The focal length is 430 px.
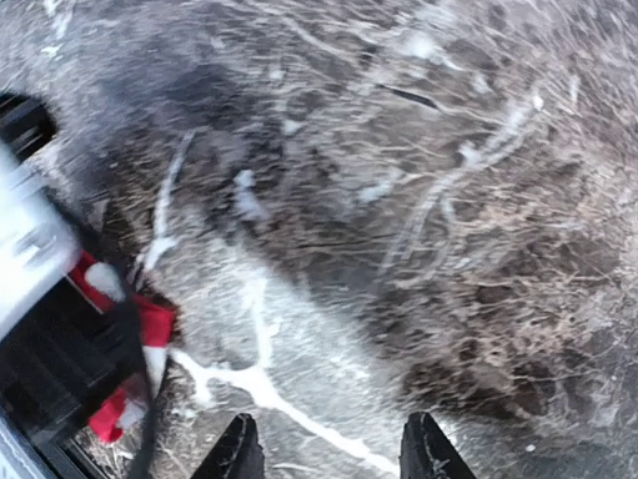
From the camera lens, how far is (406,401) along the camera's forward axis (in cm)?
13.4

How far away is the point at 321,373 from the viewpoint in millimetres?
144

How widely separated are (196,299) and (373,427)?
0.081 meters

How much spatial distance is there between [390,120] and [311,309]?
0.068 metres

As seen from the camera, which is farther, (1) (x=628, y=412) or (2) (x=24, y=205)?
(1) (x=628, y=412)

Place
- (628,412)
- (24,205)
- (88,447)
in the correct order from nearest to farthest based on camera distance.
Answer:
(24,205) → (628,412) → (88,447)

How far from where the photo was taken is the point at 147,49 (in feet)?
0.550

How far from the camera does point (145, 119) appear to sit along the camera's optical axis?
16.8 cm

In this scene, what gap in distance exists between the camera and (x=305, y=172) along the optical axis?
0.471 feet

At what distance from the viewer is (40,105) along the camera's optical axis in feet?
0.387

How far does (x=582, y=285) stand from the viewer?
11.4cm

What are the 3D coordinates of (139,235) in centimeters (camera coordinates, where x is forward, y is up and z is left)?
(17.0, 0.2, 7.6)

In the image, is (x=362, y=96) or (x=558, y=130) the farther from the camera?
(x=362, y=96)

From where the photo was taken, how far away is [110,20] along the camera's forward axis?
17.7 centimetres

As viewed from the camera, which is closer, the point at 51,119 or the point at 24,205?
the point at 24,205

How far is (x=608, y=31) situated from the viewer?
4.19 inches

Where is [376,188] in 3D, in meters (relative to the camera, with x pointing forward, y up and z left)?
(0.135, 0.016, -0.018)

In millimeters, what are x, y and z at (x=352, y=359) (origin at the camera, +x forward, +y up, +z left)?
(140, -40, -11)

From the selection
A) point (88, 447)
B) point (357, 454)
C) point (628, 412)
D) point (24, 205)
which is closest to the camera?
point (24, 205)

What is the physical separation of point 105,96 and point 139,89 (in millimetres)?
23

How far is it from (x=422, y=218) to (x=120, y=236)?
0.415ft

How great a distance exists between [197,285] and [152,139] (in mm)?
64

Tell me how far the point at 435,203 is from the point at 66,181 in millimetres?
173
